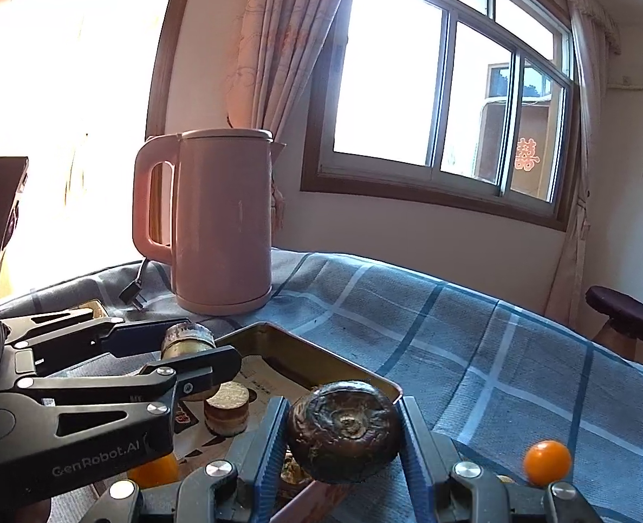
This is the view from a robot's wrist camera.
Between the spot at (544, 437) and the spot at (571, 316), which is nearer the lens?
the spot at (544, 437)
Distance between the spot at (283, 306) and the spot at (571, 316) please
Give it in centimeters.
225.9 centimeters
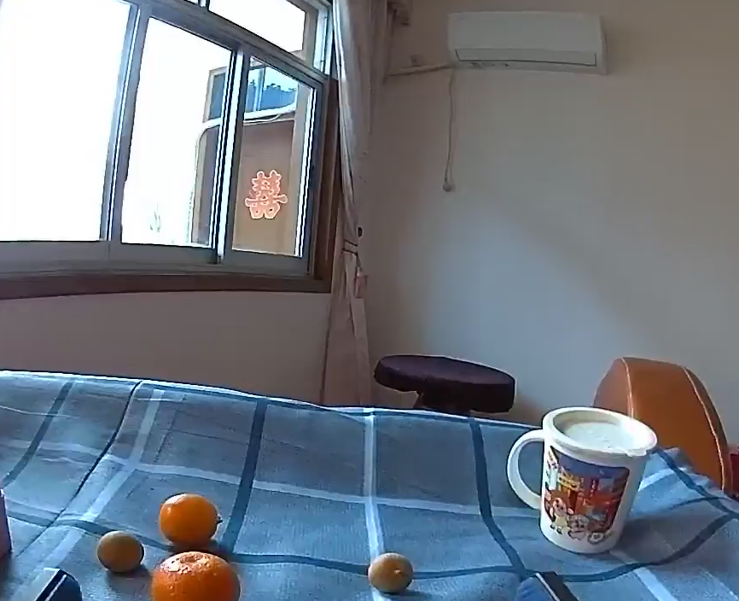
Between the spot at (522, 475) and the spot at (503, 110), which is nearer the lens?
the spot at (522, 475)
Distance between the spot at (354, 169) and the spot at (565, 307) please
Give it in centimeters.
116.5 centimeters
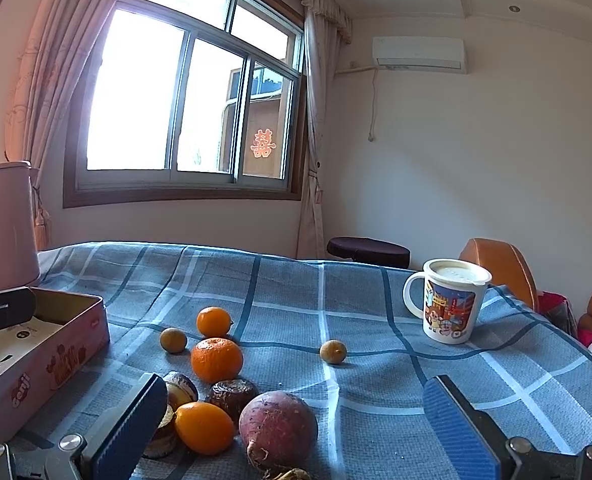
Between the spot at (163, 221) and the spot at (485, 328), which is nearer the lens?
the spot at (485, 328)
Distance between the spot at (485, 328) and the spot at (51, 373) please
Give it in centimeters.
51.6 centimeters
